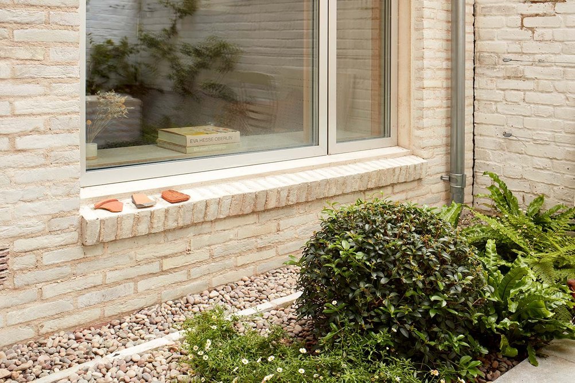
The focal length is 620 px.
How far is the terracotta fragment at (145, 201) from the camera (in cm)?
337.9
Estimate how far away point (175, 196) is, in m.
3.51
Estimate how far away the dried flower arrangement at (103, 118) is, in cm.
352.0
